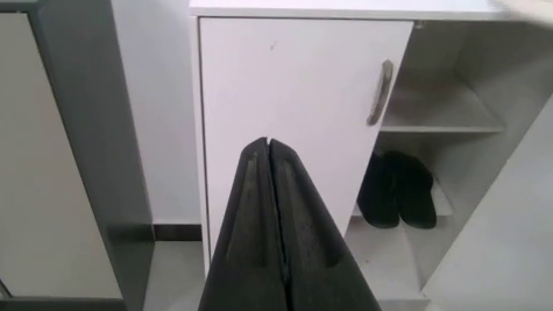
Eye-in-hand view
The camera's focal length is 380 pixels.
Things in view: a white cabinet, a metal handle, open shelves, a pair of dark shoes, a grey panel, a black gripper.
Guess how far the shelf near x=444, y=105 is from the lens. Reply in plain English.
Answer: Approximately 77.6 centimeters.
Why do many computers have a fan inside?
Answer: The fan moves air through the computer to keep its parts from overheating.
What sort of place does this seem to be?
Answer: Indoors, by some white storage furniture
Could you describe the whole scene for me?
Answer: A black two-fingered gripper points toward a white cabinet with a curved metal handle on its door. To the right are open shelves, one of which holds a pair of dark items that look like shoes or slippers. On the left there is a grey-framed panel beside a pale wall.
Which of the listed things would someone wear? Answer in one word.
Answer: Shoes
